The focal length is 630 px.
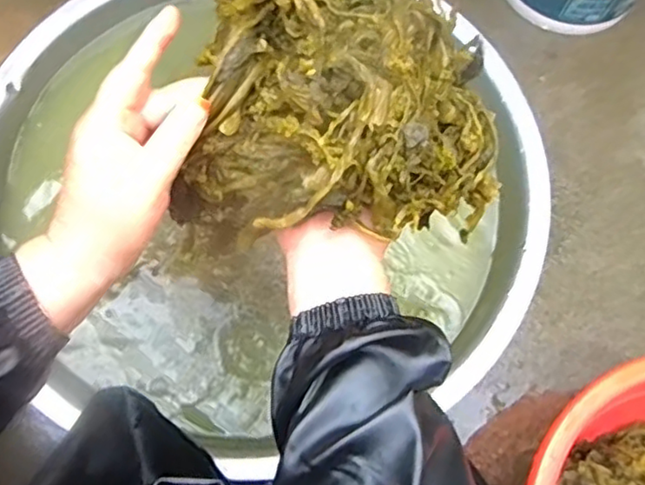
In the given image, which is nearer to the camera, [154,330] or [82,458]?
[82,458]

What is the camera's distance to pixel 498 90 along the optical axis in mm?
763

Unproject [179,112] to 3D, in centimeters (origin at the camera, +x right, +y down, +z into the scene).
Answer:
(-8.3, -7.6, 35.6)

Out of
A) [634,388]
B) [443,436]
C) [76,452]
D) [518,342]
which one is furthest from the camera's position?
[518,342]

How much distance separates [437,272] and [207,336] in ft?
0.889

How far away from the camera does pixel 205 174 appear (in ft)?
1.280

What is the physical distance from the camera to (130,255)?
0.355 m

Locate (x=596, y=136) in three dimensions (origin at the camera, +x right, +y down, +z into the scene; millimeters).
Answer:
(410, -160, 945)

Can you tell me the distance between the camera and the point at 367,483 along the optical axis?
0.323 meters

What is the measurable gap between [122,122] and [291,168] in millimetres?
103

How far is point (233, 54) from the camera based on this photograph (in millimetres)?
353

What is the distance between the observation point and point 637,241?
0.888 metres

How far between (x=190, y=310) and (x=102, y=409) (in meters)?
0.209

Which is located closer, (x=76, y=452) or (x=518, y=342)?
(x=76, y=452)

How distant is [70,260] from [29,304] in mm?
31

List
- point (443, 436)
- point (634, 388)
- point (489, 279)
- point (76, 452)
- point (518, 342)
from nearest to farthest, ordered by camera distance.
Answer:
point (443, 436)
point (76, 452)
point (634, 388)
point (489, 279)
point (518, 342)

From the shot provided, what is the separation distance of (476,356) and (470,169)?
296 mm

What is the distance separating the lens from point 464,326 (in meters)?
0.706

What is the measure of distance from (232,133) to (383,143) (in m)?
0.090

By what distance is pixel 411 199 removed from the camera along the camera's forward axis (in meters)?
0.377

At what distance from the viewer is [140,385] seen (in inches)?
25.96

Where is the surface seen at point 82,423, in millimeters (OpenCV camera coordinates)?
(-183, 136, 491)
